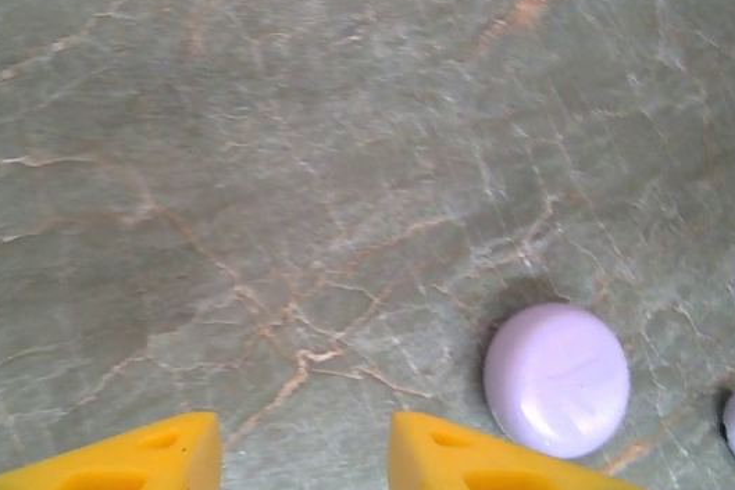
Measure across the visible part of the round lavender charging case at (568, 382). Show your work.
Physical size: about 4.7 cm
Edges: (487, 355), (626, 402)
Size in pixels = sqrt((626 - 487)^2 + (402 - 355)^2) = 147 px
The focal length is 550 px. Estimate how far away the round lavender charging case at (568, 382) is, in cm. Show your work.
Depth = focal length * physical size / size in pixels = 550 * 4.7 / 147 = 17.6 cm
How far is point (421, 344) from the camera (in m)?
0.180
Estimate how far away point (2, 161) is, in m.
0.152
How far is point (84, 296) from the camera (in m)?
0.155
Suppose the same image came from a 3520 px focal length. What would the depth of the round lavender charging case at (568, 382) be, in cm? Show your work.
Depth = focal length * physical size / size in pixels = 3520 * 4.7 / 147 = 112.5 cm
